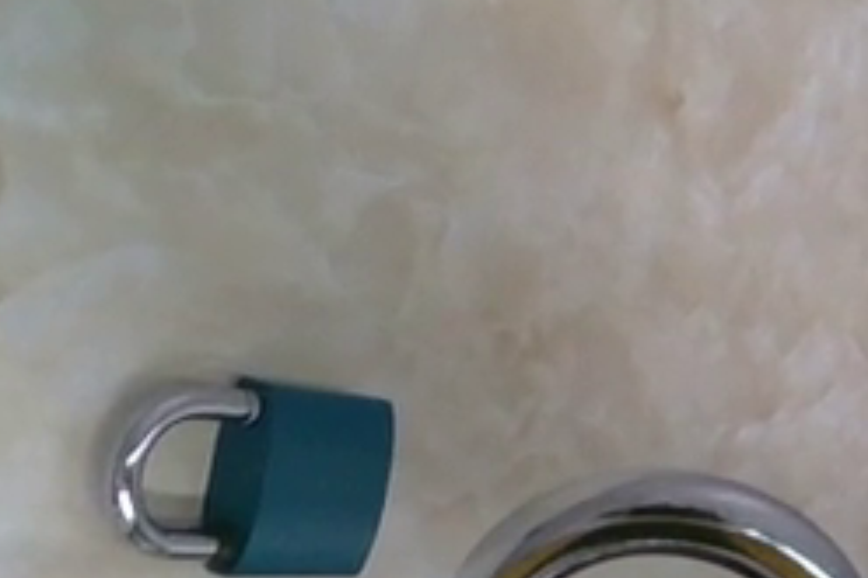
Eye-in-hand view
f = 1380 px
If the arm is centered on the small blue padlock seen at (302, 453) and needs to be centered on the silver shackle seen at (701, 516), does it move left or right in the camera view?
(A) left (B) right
B
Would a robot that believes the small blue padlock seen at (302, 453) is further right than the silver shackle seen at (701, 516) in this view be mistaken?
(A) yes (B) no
A
